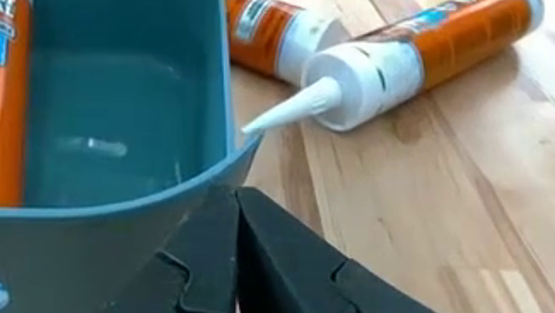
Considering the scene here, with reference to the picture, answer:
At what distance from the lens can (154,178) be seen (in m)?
0.30

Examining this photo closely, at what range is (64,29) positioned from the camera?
1.222 ft

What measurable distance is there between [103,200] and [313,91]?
5.49 inches

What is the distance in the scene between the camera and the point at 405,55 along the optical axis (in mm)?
367

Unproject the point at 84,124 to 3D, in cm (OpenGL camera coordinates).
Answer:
(-12.1, 2.0, -33.3)

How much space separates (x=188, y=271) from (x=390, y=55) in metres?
0.32

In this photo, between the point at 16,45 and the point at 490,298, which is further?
the point at 490,298

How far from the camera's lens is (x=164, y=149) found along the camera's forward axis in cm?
32.5

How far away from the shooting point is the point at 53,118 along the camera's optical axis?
33.2 centimetres

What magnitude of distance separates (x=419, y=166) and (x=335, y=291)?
28.9 cm

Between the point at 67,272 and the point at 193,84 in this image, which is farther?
the point at 193,84

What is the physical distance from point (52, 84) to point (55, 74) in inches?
0.64

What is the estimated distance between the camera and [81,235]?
11.4 centimetres

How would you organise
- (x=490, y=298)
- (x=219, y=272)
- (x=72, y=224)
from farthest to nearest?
(x=490, y=298) → (x=72, y=224) → (x=219, y=272)

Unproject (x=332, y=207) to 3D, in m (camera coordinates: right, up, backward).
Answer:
(0.028, -0.027, -0.308)

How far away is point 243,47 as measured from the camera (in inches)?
15.14

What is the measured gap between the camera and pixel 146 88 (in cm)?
37.2

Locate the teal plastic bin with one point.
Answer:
(207, 168)
